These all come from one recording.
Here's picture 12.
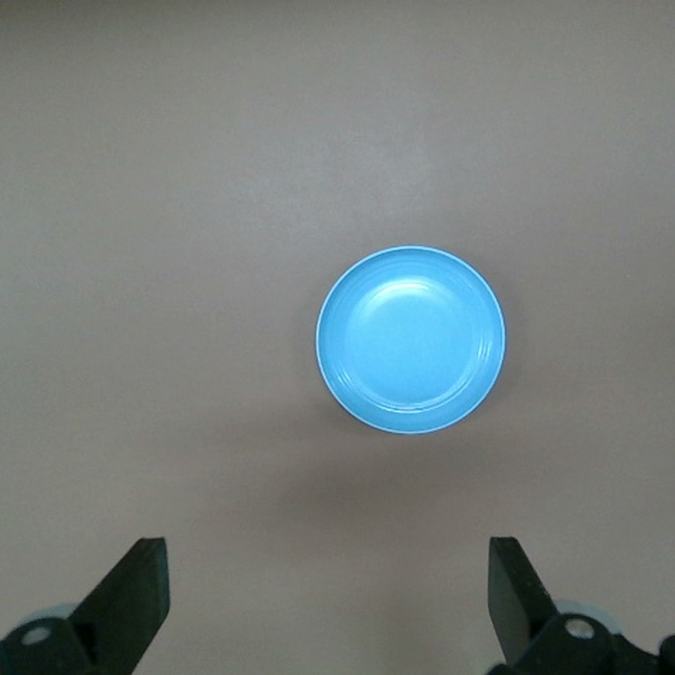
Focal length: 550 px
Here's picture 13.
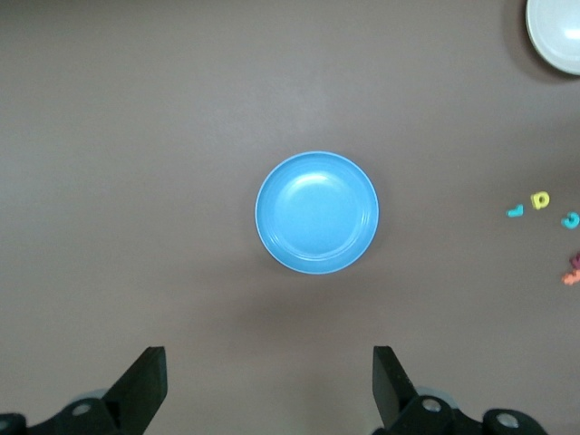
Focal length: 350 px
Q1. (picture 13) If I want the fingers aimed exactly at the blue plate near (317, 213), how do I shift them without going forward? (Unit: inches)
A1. 2.0 inches to the right; 1.5 inches up.

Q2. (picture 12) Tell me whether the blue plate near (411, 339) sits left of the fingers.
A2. No.

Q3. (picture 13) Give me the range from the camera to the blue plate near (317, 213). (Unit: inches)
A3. 22.8 inches.

